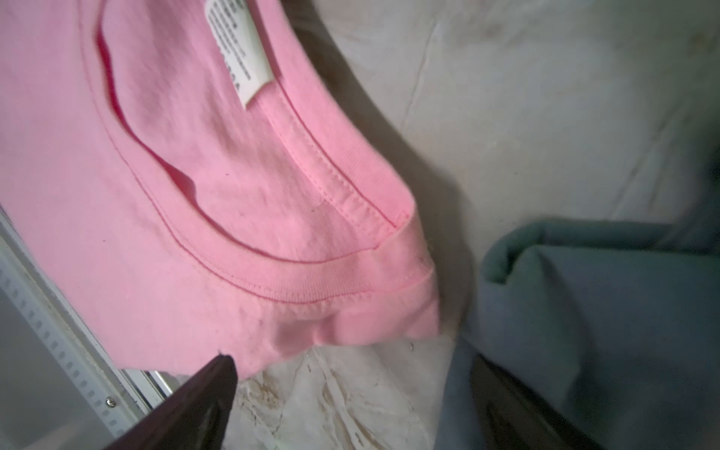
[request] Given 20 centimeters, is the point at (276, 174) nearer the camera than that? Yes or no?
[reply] Yes.
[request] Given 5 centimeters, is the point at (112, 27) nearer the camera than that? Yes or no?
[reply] No.
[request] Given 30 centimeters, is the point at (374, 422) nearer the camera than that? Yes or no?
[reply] Yes.
